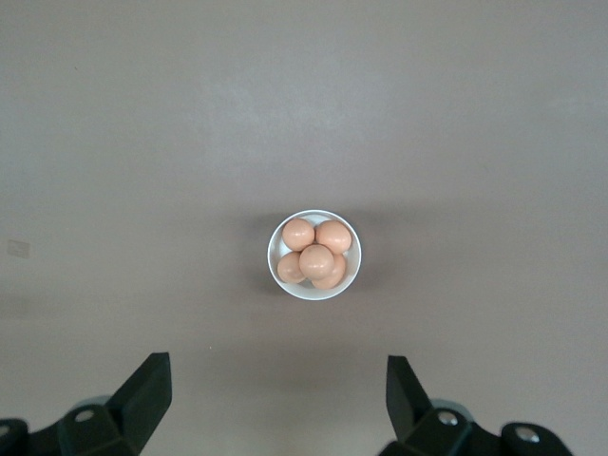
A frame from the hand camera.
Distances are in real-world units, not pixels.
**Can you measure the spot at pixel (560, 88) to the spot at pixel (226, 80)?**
437 mm.

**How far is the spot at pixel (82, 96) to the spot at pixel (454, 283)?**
567 mm.

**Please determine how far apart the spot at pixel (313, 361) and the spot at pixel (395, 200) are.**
265 mm.

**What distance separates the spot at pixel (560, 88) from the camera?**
477 mm.

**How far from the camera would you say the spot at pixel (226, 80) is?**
472 mm.

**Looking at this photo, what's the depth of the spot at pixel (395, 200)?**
504 mm.

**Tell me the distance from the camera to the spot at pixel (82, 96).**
474 mm.

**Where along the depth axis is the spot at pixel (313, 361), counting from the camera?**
549 mm.

